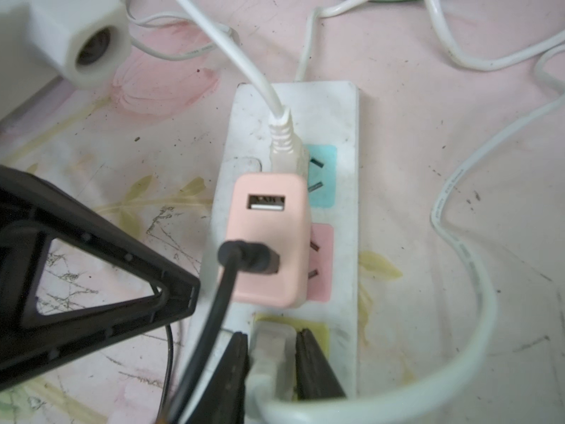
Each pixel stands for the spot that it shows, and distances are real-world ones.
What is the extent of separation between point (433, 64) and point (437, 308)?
0.15 m

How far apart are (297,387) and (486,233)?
130mm

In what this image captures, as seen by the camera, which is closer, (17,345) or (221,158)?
(17,345)

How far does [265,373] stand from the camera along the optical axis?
72 millimetres

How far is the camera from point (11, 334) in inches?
2.74

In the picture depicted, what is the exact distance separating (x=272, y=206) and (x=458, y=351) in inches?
4.73

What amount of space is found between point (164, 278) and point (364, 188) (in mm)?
123

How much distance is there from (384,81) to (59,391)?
285 mm

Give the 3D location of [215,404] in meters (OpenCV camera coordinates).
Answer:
(-0.017, 0.046, 0.060)

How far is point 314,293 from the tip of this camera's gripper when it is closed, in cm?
2.9

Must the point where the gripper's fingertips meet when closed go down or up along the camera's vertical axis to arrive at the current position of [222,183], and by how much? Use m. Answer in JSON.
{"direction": "up", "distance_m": 0.065}

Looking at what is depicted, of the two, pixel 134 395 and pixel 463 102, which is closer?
pixel 134 395

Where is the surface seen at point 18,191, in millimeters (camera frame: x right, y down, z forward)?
(-80, -6, 67)

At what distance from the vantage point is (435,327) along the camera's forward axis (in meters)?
0.13

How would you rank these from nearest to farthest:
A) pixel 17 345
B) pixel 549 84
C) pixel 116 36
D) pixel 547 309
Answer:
pixel 17 345
pixel 116 36
pixel 547 309
pixel 549 84

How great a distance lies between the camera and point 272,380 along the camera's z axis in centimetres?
7.1

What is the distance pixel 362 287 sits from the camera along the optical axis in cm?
13.7

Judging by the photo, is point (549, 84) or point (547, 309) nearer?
point (547, 309)

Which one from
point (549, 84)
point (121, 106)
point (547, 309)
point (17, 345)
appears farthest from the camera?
point (121, 106)

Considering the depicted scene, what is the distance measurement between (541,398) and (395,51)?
0.20m

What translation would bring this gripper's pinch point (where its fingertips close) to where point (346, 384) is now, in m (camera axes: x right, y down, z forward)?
(0.031, 0.016, 0.005)

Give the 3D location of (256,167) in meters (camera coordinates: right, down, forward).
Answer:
(-0.015, -0.024, 0.135)

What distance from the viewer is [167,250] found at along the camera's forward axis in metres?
0.16

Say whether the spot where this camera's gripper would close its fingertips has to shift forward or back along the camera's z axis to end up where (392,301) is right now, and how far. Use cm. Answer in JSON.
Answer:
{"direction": "forward", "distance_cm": 3.8}

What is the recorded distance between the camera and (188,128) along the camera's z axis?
7.29 inches

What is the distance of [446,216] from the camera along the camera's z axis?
144mm

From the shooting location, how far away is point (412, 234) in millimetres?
142
